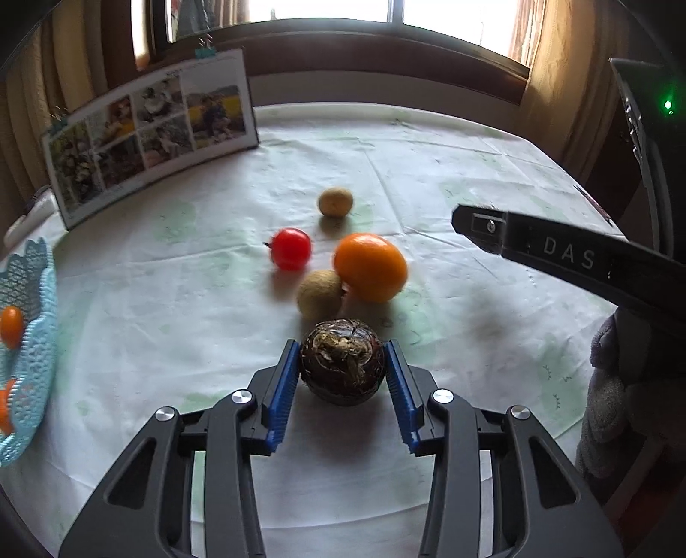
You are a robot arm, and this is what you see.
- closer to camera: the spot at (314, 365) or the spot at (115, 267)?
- the spot at (314, 365)
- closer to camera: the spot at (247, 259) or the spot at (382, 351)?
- the spot at (382, 351)
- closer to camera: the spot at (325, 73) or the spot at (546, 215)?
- the spot at (546, 215)
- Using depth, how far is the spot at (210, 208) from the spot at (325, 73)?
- 0.552 metres
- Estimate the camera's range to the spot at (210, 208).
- 0.211 metres
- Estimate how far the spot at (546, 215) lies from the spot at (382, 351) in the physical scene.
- 0.290 metres
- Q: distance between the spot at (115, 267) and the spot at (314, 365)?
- 0.196 metres
